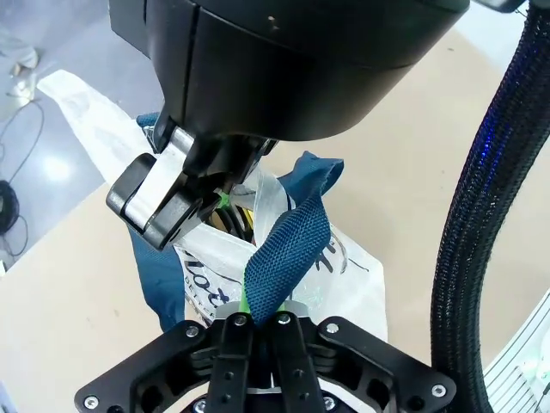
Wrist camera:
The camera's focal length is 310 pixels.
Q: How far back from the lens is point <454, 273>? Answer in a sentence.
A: The range from the camera to point <454, 273> is 7.6 centimetres.
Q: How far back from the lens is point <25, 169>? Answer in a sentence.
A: The range from the camera to point <25, 169> is 148.0 centimetres.
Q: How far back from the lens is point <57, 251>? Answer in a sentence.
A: The range from the camera to point <57, 251> is 43.5 centimetres.
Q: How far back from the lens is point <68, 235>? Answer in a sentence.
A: The range from the camera to point <68, 235> is 44.1 centimetres.
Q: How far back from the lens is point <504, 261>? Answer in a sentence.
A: The range from the camera to point <504, 261> is 39.3 centimetres.
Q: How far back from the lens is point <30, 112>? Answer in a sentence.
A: The range from the camera to point <30, 112> is 159.2 centimetres.
